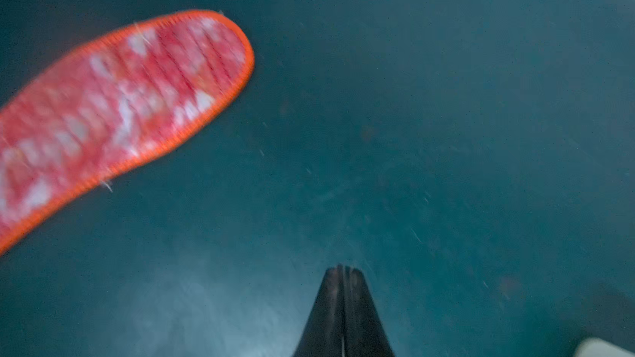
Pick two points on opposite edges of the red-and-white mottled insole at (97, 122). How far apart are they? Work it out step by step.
Physical size ~ 7.4 cm
Edge pixels: (58, 60), (127, 170)
Apparent size = sqrt((127 - 58)**2 + (170 - 60)**2) = 130 px
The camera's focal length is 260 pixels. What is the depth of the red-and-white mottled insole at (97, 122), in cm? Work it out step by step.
Distance from the camera = focal length * physical size / apparent size = 260 * 7.4 / 130 = 14.8 cm
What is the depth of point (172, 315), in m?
0.157
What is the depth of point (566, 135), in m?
0.221
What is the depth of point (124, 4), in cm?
16.6
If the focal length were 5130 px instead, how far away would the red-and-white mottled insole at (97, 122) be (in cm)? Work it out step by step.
Distance from the camera = focal length * physical size / apparent size = 5130 * 7.4 / 130 = 292.0 cm
